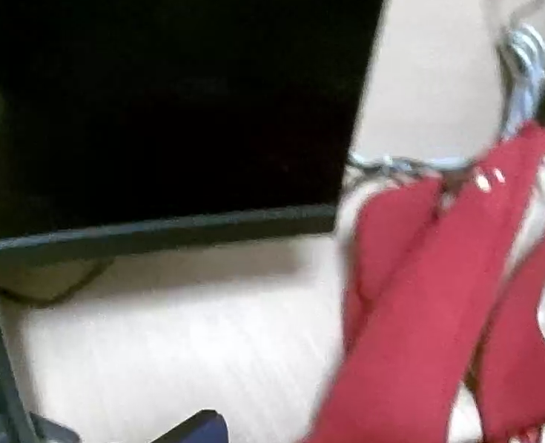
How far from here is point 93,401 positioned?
11.34 inches

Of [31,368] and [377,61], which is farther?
[377,61]

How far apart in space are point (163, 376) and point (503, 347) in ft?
0.68

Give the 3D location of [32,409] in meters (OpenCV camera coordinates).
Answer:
(-0.135, 0.096, 0.272)

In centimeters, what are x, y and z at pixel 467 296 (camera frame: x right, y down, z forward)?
(10.9, 4.2, 29.8)

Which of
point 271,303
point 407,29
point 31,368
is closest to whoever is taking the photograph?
point 31,368

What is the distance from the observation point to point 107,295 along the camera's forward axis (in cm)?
36.8

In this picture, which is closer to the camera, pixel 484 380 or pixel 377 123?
pixel 484 380

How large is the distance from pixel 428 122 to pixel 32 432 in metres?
0.55

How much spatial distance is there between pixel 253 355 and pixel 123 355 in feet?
0.28

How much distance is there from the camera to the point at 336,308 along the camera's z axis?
412mm

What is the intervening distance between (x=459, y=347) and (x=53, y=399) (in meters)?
0.23

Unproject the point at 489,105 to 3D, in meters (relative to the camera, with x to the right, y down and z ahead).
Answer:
(0.267, -0.153, 0.659)

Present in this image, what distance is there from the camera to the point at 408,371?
27.4 centimetres

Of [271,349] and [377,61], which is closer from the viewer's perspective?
[271,349]

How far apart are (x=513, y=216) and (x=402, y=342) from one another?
10.9cm

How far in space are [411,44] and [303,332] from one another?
353mm

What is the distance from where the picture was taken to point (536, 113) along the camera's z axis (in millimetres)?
665

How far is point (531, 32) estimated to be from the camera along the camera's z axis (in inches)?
23.31

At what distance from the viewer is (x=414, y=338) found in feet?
0.93

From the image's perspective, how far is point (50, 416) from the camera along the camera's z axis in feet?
0.89

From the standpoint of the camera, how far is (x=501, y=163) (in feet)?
1.08

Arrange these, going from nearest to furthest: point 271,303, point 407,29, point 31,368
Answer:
point 31,368, point 271,303, point 407,29
